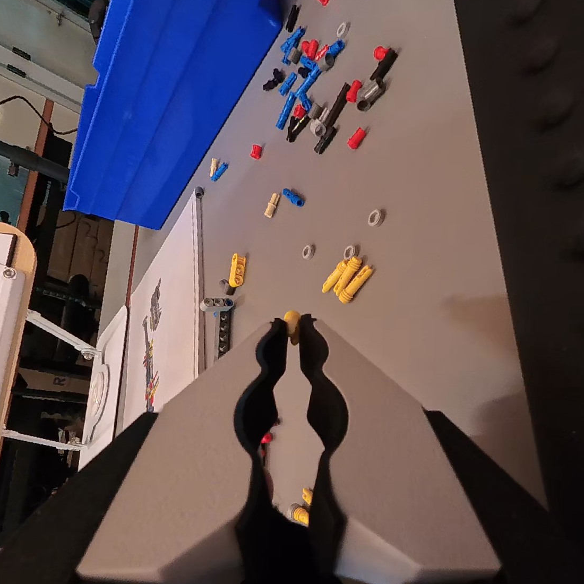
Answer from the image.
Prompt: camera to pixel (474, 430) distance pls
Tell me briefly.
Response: Roughly 13.8 centimetres from the viewpoint.

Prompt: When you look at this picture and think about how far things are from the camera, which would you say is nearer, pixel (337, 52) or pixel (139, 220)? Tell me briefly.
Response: Pixel (337, 52) sits closer.

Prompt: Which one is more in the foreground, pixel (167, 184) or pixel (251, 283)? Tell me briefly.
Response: Pixel (251, 283) is the nearer one.

